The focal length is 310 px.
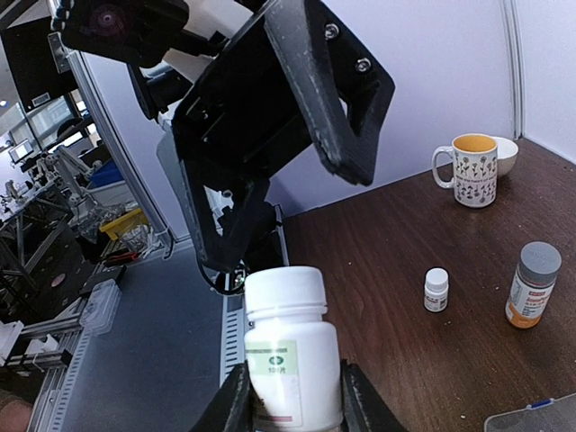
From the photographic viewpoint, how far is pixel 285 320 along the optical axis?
0.082 m

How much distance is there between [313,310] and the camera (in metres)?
0.085

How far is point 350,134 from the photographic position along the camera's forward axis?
0.085 m

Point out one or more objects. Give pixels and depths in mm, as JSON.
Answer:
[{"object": "larger white bottle", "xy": [292, 361], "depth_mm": 75}]

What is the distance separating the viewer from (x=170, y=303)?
55.3 centimetres

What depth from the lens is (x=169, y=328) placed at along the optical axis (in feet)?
1.625

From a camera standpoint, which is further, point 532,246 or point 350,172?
point 532,246

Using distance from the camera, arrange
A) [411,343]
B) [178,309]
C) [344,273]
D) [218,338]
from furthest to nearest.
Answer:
[178,309]
[344,273]
[218,338]
[411,343]

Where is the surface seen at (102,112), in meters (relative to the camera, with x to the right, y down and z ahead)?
(-0.414, -0.220, 0.552)

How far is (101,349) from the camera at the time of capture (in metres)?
0.490

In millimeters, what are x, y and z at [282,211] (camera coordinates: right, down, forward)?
(-25, -7, 733)

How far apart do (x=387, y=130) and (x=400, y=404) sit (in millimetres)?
571

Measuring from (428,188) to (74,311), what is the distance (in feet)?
2.935

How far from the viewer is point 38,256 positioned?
278.8cm

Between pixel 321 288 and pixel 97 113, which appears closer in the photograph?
pixel 321 288

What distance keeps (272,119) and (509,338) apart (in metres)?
0.378

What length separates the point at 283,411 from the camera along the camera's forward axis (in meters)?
0.070

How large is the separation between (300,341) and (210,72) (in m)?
0.116
